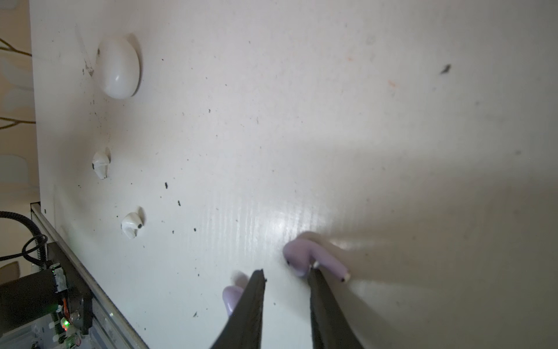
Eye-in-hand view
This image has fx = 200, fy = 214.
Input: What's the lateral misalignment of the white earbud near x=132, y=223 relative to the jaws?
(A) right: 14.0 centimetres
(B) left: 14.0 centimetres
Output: B
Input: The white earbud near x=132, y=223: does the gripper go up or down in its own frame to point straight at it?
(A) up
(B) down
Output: B
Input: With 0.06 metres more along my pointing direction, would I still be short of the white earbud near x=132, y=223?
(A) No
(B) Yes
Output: B
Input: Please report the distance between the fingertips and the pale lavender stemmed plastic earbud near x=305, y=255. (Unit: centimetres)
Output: 1.5 centimetres.
